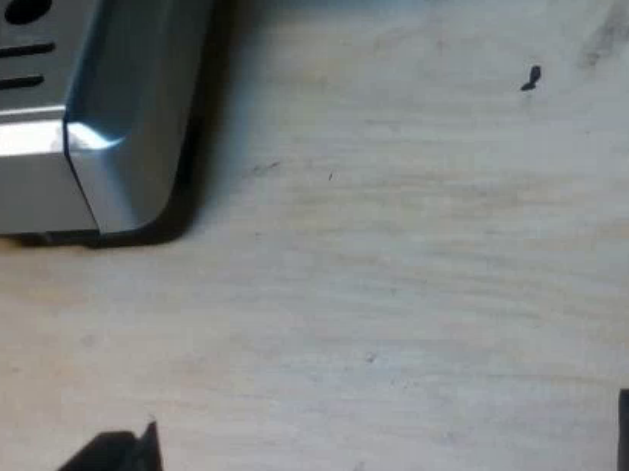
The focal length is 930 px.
Q: So how far is the drip tray seen at column 106, row 146 from point column 542, row 198?
A: 151 mm
Q: The drip tray seen at column 106, row 146 is how far from the camera?
A: 320 mm
Q: What's the straight distance from point column 499, row 311 over to point column 210, row 216?
A: 119 mm
